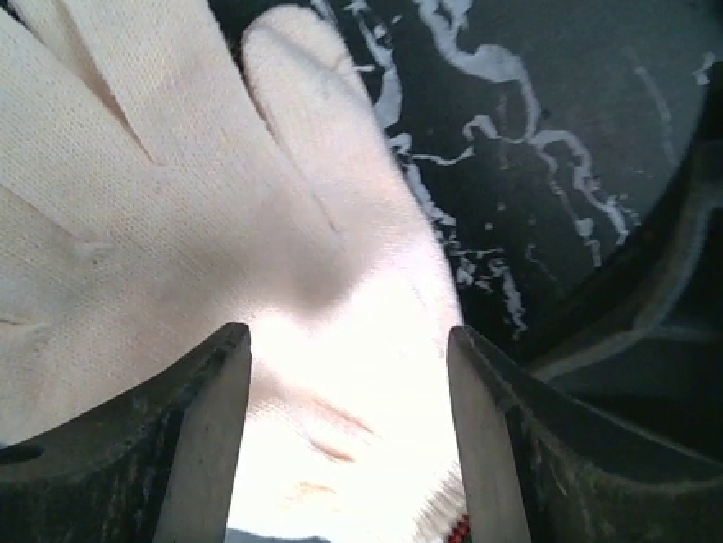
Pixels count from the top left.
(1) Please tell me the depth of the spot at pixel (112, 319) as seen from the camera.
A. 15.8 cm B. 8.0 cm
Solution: A.
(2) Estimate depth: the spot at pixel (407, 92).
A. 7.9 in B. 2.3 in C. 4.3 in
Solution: A.
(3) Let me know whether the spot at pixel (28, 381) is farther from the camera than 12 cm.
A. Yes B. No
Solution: A.
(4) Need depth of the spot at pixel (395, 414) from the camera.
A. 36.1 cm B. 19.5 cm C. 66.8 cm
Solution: B.
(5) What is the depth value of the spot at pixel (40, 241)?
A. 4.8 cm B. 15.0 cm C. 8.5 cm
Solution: B.
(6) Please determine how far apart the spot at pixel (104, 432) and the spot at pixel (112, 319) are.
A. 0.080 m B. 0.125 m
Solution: A.
